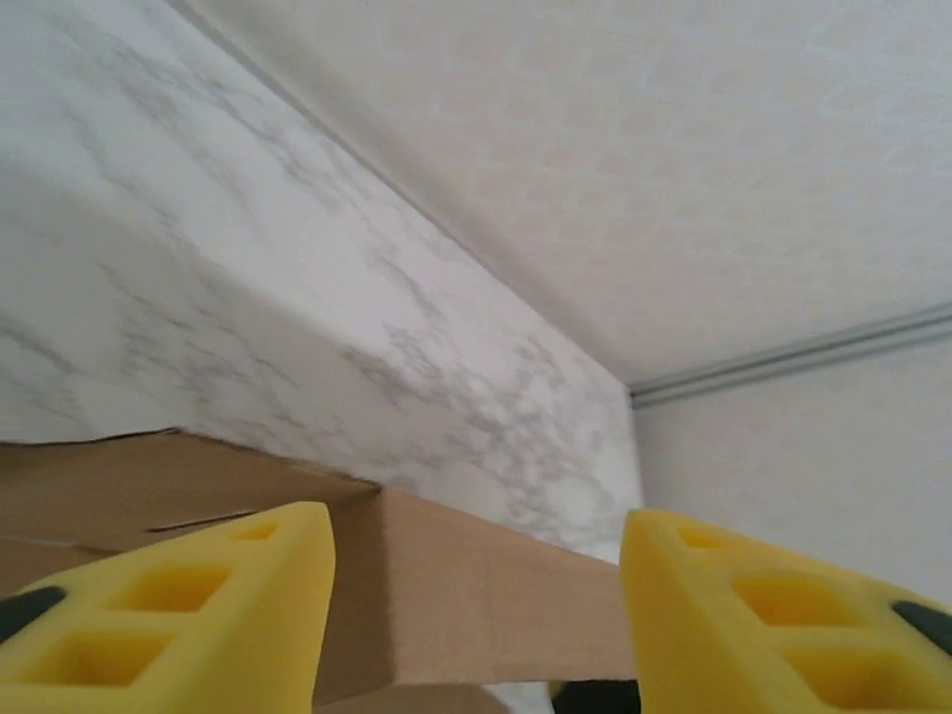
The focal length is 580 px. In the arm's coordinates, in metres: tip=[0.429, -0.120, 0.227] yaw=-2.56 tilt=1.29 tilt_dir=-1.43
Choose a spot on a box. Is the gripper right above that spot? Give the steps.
Box: at (448, 598)
Spot straight below the gripper: left of the picture
Gap right in the picture ≈ 0.059 m
Gap up in the picture ≈ 0.001 m
Picture right, in the arm's axes = (cos(yaw), sin(yaw)) = (cos(-2.56), sin(-2.56)) = (-0.836, -0.549)
Picture up, in the arm's axes = (-sin(yaw), cos(yaw)) = (0.549, -0.836)
Move = gap right · picture right + gap up · picture up = 0.059 · (-0.836, -0.549) + 0.001 · (0.549, -0.836) = (-0.049, -0.033) m
Goal = tip + move = (0.429, -0.120) + (-0.049, -0.033) = (0.380, -0.153) m
Length of the move = √((-0.049)² + (-0.033)²) = 0.059 m
Lined up (within 0.02 m)? 0.059 ≥ 0.02, so no
